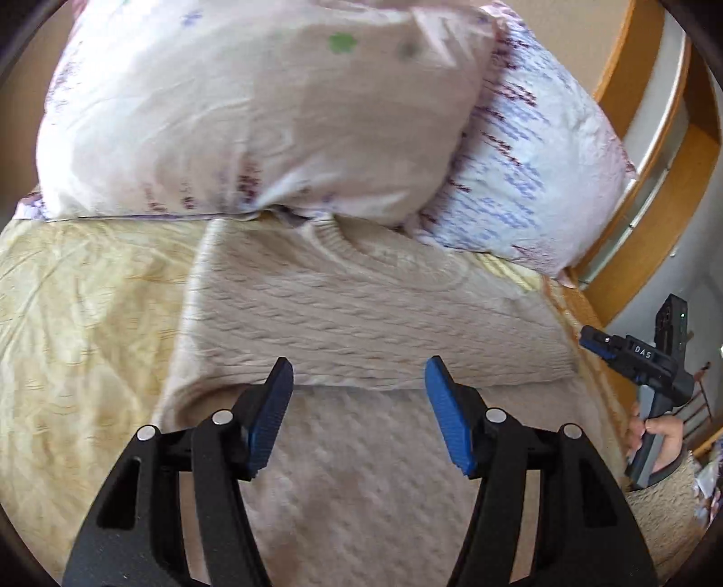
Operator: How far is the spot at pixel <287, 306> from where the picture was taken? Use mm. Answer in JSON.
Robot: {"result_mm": 222}
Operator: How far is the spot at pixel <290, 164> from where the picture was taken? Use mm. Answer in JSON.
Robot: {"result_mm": 225}
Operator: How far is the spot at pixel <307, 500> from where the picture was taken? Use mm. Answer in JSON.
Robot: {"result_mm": 127}
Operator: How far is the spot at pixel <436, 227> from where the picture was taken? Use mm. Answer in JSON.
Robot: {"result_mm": 390}
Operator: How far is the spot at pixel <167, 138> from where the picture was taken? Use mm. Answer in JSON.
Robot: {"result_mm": 161}
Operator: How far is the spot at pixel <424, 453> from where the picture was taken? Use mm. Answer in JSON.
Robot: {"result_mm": 173}
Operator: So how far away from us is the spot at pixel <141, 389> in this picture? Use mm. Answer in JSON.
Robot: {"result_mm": 134}
